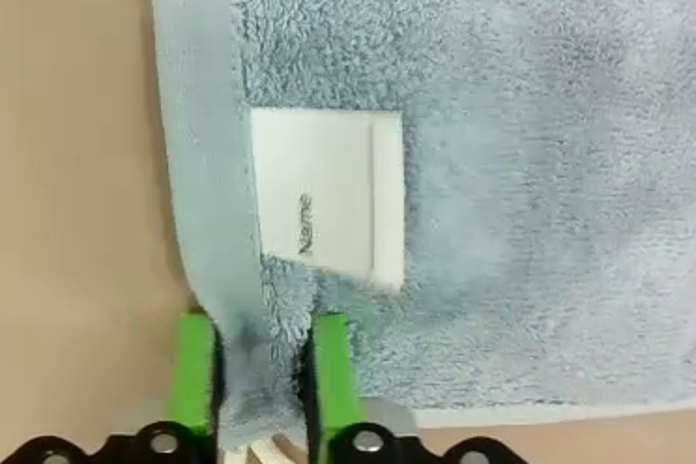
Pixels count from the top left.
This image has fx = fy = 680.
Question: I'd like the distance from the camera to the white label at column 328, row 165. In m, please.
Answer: ~0.138 m

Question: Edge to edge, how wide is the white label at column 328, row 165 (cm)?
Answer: ~3.0 cm

